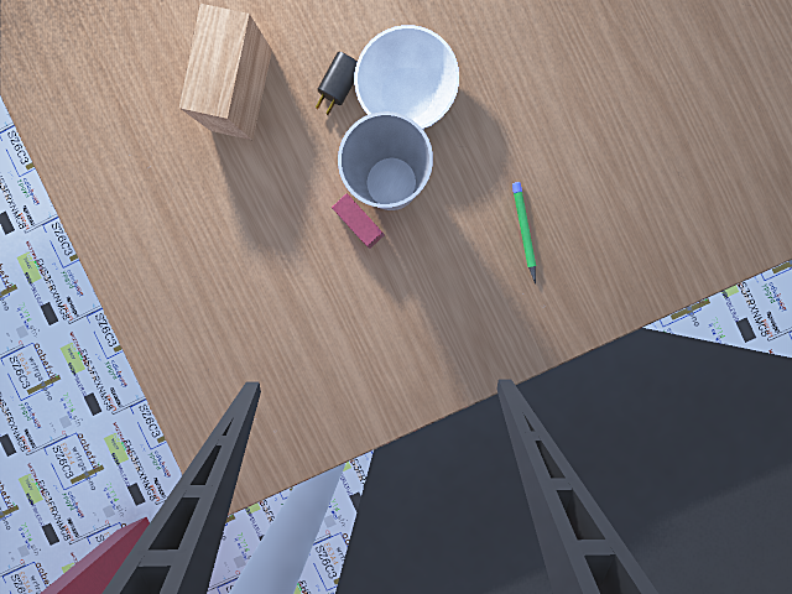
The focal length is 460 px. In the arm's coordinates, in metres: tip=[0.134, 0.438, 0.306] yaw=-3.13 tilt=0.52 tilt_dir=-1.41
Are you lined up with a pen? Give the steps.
Pen: at (525, 229)
Going straight down, the gripper lands at: (406, 314)
Error right in the image ≈ 0.124 m
Error up in the image ≈ 0.089 m
Image right, in the arm's axes = (cos(yaw), sin(yaw)) = (cos(-3.13), sin(-3.13)) = (-1.000, -0.012)
Image up, in the arm's axes = (-sin(yaw), cos(yaw)) = (0.012, -1.000)
Move = error right × image right + error up × image up = 0.124 × (-1.000, -0.012) + 0.089 × (0.012, -1.000) = (-0.123, -0.090) m
Target = tip + move = (0.134, 0.438) + (-0.123, -0.090) = (0.011, 0.348) m
Length of the move = √((-0.123)² + (-0.090)²) = 0.152 m
Lined up (within 0.02 m)? 0.152 ≥ 0.02, so no
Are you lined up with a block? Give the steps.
Block: at (358, 220)
Going straight down, the gripper lands at: (406, 314)
Error right in the image ≈ -0.048 m
Error up in the image ≈ 0.098 m
Image right, in the arm's axes = (cos(yaw), sin(yaw)) = (cos(-3.13), sin(-3.13)) = (-1.000, -0.012)
Image up, in the arm's axes = (-sin(yaw), cos(yaw)) = (0.012, -1.000)
Move = error right × image right + error up × image up = -0.048 × (-1.000, -0.012) + 0.098 × (0.012, -1.000) = (0.049, -0.097) m
Target = tip + move = (0.134, 0.438) + (0.049, -0.097) = (0.183, 0.341) m
Length of the move = √(0.049² + (-0.097)²) = 0.109 m
Lined up (within 0.02 m)? 0.109 ≥ 0.02, so no
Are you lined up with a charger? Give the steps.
Charger: at (337, 81)
Going straight down, the gripper lands at: (406, 314)
Error right in the image ≈ -0.069 m
Error up in the image ≈ 0.241 m
Image right, in the arm's axes = (cos(yaw), sin(yaw)) = (cos(-3.13), sin(-3.13)) = (-1.000, -0.012)
Image up, in the arm's axes = (-sin(yaw), cos(yaw)) = (0.012, -1.000)
Move = error right × image right + error up × image up = -0.069 × (-1.000, -0.012) + 0.241 × (0.012, -1.000) = (0.072, -0.240) m
Target = tip + move = (0.134, 0.438) + (0.072, -0.240) = (0.206, 0.198) m
Length of the move = √(0.072² + (-0.240)²) = 0.251 m
Lined up (within 0.02 m)? 0.251 ≥ 0.02, so no
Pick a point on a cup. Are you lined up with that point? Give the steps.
Cup: at (385, 160)
Going straight down, the gripper lands at: (406, 314)
Error right in the image ≈ -0.021 m
Error up in the image ≈ 0.165 m
Image right, in the arm's axes = (cos(yaw), sin(yaw)) = (cos(-3.13), sin(-3.13)) = (-1.000, -0.012)
Image up, in the arm's axes = (-sin(yaw), cos(yaw)) = (0.012, -1.000)
Move = error right × image right + error up × image up = -0.021 × (-1.000, -0.012) + 0.165 × (0.012, -1.000) = (0.023, -0.165) m
Target = tip + move = (0.134, 0.438) + (0.023, -0.165) = (0.157, 0.273) m
Length of the move = √(0.023² + (-0.165)²) = 0.167 m
Lined up (within 0.02 m)? 0.167 ≥ 0.02, so no
